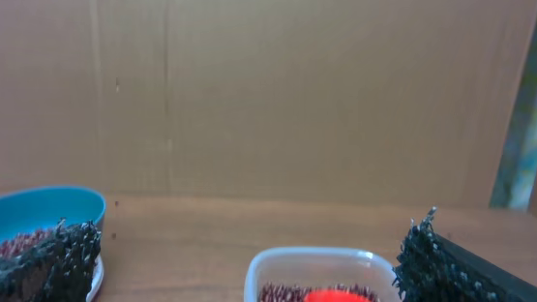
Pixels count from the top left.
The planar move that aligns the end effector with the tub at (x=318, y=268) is 7 cm right and 23 cm down.
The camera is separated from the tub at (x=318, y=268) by 36 cm.
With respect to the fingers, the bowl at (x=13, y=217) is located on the left.
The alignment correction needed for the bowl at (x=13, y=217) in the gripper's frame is 32 cm left and 21 cm down.
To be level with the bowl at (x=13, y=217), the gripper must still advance 25 cm.
